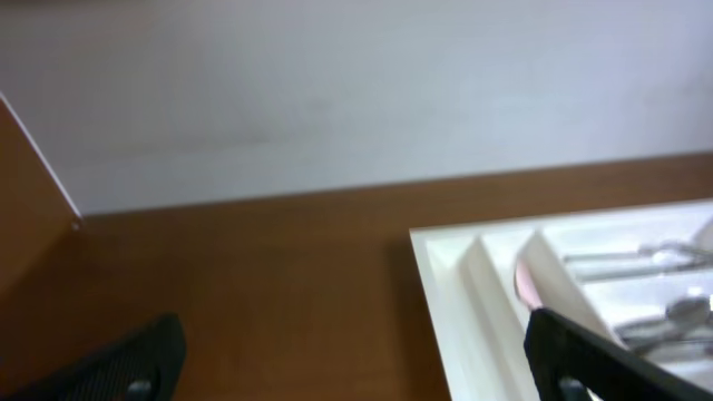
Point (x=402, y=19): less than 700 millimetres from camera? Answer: Yep.
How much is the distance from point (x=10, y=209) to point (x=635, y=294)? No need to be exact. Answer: About 908 millimetres.
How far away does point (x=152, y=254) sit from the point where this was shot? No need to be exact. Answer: About 593 millimetres.
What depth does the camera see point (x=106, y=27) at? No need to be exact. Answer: About 530 millimetres.
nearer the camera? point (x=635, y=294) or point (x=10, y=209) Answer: Point (x=635, y=294).
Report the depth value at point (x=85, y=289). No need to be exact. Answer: About 542 millimetres.
